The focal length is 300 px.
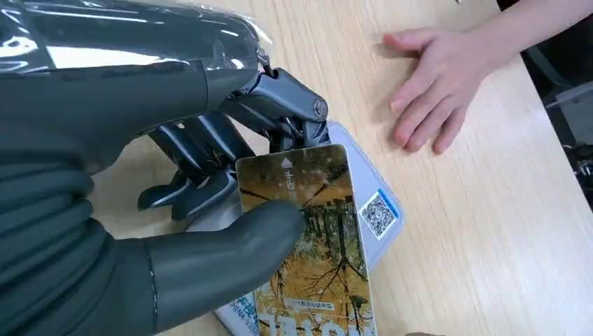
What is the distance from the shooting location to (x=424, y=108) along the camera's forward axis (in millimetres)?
225

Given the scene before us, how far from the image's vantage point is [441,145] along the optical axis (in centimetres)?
23.9

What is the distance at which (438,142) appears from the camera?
0.240m
